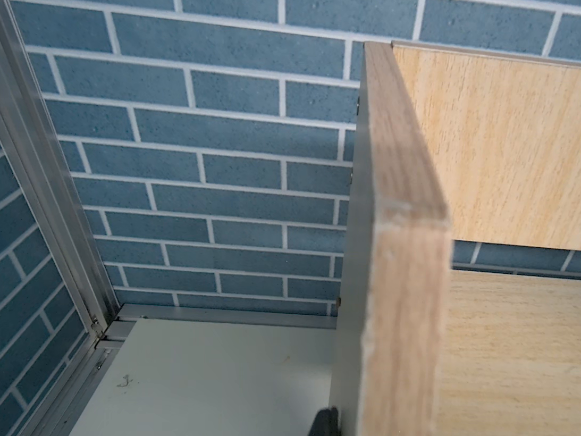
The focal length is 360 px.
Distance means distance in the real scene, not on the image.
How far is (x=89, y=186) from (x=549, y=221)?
0.483 m

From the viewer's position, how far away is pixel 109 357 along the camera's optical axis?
1.677 ft

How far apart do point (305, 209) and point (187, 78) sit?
6.99 inches

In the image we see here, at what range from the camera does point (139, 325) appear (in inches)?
20.70

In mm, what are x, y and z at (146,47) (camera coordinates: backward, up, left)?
(-372, 153, 131)

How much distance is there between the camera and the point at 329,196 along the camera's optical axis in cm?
41.7

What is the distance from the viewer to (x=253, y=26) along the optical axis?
1.113 ft

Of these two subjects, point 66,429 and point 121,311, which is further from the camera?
point 121,311

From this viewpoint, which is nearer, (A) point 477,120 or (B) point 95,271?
(A) point 477,120

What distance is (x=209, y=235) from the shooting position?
48.6 cm

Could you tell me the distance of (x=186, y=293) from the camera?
55.2cm

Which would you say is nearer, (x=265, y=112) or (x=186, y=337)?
(x=265, y=112)

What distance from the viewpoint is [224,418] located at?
0.411 metres

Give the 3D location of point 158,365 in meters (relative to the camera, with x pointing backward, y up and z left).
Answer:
(-0.474, -0.163, 0.149)

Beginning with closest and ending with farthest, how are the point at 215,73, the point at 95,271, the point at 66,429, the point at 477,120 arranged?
the point at 477,120 → the point at 215,73 → the point at 66,429 → the point at 95,271

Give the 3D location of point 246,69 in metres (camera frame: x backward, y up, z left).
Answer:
(-0.362, 0.136, 0.039)

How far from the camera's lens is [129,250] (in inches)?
20.62

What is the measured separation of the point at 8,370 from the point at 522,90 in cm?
56.2

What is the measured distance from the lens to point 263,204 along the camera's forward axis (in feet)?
1.457

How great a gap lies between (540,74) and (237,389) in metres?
0.430

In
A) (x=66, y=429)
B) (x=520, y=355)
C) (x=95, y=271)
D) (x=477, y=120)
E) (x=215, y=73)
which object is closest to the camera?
(x=520, y=355)

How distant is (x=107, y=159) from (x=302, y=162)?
0.716 feet

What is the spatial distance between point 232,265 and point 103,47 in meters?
0.267
